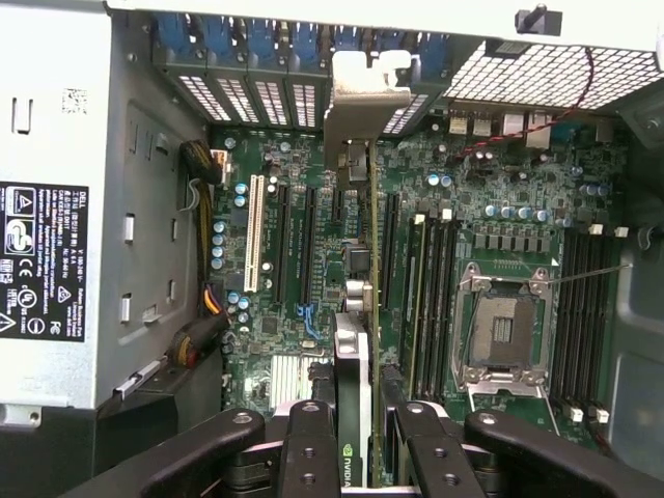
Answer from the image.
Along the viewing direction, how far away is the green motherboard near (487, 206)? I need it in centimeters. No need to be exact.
31 centimeters.
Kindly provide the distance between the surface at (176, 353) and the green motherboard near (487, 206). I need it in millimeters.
242 millimeters.
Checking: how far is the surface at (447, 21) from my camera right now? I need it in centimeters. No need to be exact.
16 centimeters.
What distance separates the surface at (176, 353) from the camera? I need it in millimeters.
244 millimeters.
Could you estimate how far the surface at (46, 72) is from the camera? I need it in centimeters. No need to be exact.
16 centimeters.
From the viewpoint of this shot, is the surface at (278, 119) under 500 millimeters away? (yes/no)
Yes.
